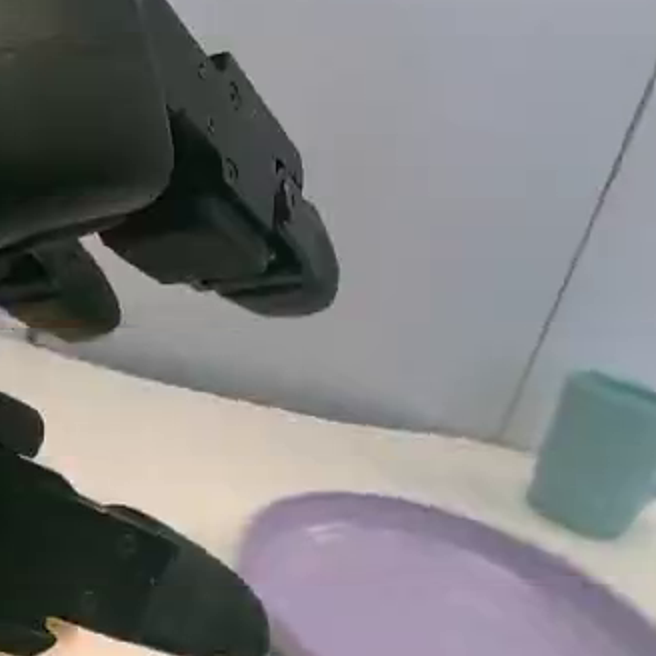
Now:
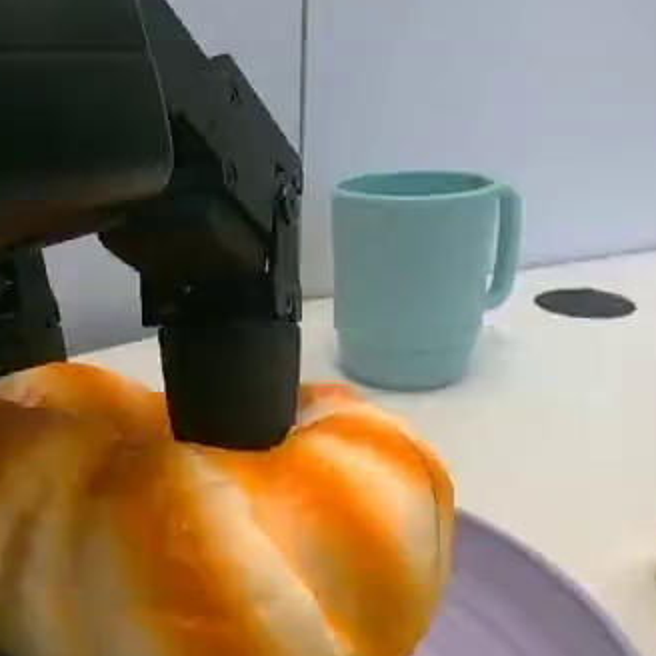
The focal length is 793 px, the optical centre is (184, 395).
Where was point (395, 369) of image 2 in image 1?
[570, 515]
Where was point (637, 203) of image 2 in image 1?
out of view
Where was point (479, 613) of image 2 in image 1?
out of view
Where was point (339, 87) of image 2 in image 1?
[585, 305]
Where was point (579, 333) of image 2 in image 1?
out of view
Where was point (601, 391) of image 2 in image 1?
out of view
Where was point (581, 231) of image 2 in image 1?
out of view
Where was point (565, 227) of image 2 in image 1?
out of view
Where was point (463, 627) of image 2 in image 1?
out of view
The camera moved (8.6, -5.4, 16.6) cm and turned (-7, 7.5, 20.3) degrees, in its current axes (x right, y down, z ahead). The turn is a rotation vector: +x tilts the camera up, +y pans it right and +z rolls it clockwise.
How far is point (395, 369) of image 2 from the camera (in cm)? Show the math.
Match in image 1: (570, 515)
Lens distortion: small
Without the rotation = (570, 515) rotated by (7, -7.5, -20.3) degrees = (450, 300)
Shift in y = 300 - 369 = -69 px
Pixels from centre = 300 - 395 = -95 px
Depth = (focal length · move down - pixels from centre · move ahead) / shift = (793 · (-5.4) - (-95) · 16.6) / (-69) = (-4282.2 - (-1577)) / (-69) = -2705.2 / (-69) = 39.2 cm
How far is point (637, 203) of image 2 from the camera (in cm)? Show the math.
Match in image 1: out of view, so can't triangulate
Depth ≈ 57.2 cm
